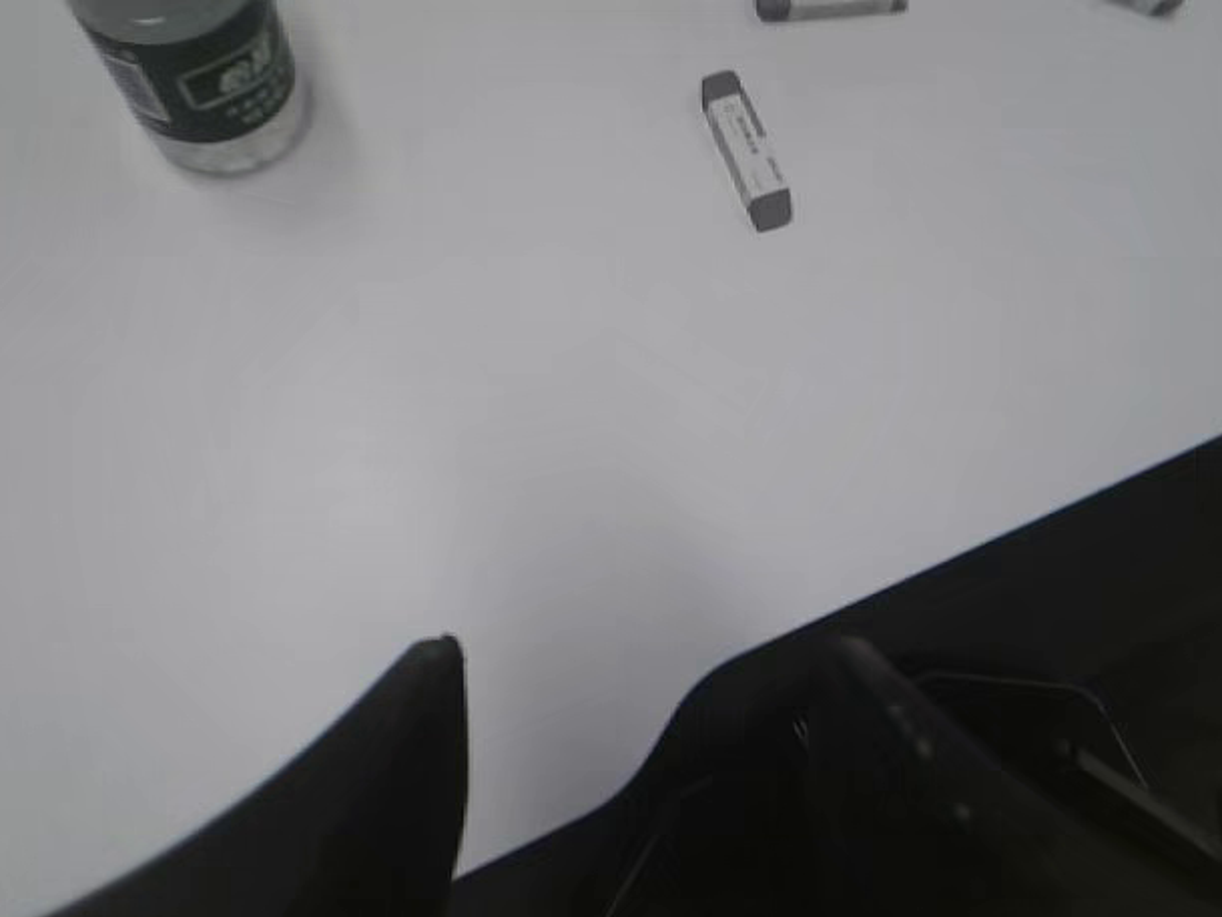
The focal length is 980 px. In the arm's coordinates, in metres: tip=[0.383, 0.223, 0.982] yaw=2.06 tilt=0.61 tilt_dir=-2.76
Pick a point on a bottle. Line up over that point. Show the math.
Bottle: at (203, 69)
Spot straight below the gripper: (575, 705)
Offset right in the picture ~ -0.121 m
Offset up in the picture ~ 0.191 m
Picture right, in the arm's axes = (cos(yaw), sin(yaw)) = (cos(2.06), sin(2.06)) = (-0.470, 0.883)
Picture up, in the arm's axes = (-sin(yaw), cos(yaw)) = (-0.883, -0.470)
Move = offset right * picture right + offset up * picture up = -0.121 * (-0.470, 0.883) + 0.191 * (-0.883, -0.470) = (-0.112, -0.197) m
Target = tip + move = (0.383, 0.223) + (-0.112, -0.197) = (0.271, 0.026) m
Distance to move = sqrt((-0.112)**2 + (-0.197)**2) = 0.227 m
Lined up already (within 0.02 m)? 0.227 >= 0.02, so no
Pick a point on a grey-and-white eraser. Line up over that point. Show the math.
Grey-and-white eraser: at (725, 101)
Spot straight below the gripper: (575, 705)
Offset right in the picture ~ 0.053 m
Offset up in the picture ~ 0.228 m
Picture right, in the arm's axes = (cos(yaw), sin(yaw)) = (cos(2.06), sin(2.06)) = (-0.470, 0.883)
Picture up, in the arm's axes = (-sin(yaw), cos(yaw)) = (-0.883, -0.470)
Move = offset right * picture right + offset up * picture up = 0.053 * (-0.470, 0.883) + 0.228 * (-0.883, -0.470) = (-0.226, -0.060) m
Target = tip + move = (0.383, 0.223) + (-0.226, -0.060) = (0.157, 0.163) m
Distance to move = sqrt((-0.226)**2 + (-0.060)**2) = 0.234 m
Lined up already (within 0.02 m)? 0.234 >= 0.02, so no
